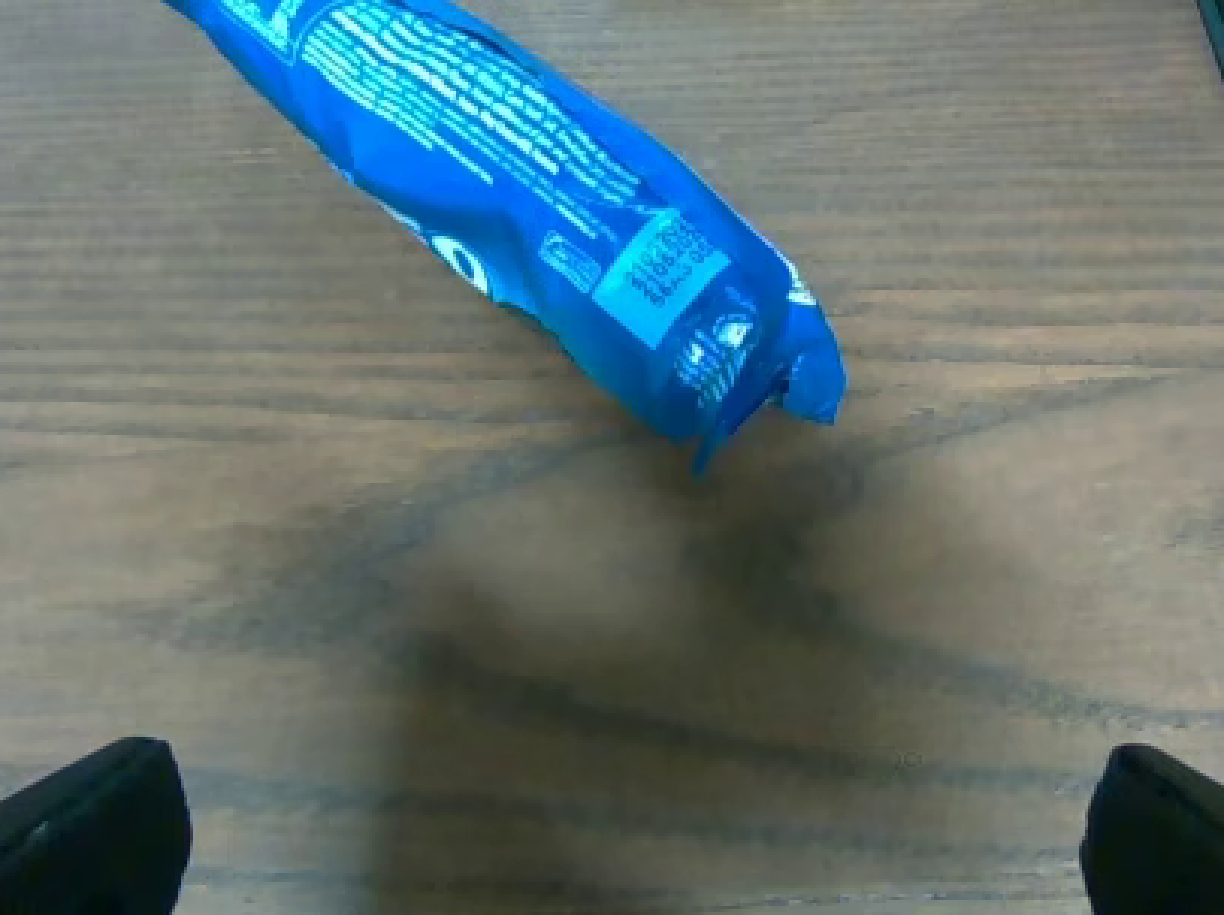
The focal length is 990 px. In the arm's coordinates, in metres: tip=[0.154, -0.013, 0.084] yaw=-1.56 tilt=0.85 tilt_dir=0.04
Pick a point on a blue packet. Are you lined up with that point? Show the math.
Blue packet: at (563, 209)
Where the gripper would land if lowered straight down: (634, 825)
Offset right in the image ≈ -0.014 m
Offset up in the image ≈ 0.109 m
Image right, in the arm's axes = (cos(yaw), sin(yaw)) = (cos(-1.56), sin(-1.56)) = (0.011, -1.000)
Image up, in the arm's axes = (-sin(yaw), cos(yaw)) = (1.000, 0.011)
Move = offset right × image right + offset up × image up = -0.014 × (0.011, -1.000) + 0.109 × (1.000, 0.011) = (0.109, 0.015) m
New position = tip + move = (0.154, -0.013) + (0.109, 0.015) = (0.263, 0.002) m
Distance to move = √(0.109² + 0.015²) = 0.110 m
Lined up (within 0.02 m)? 0.110 ≥ 0.02, so no
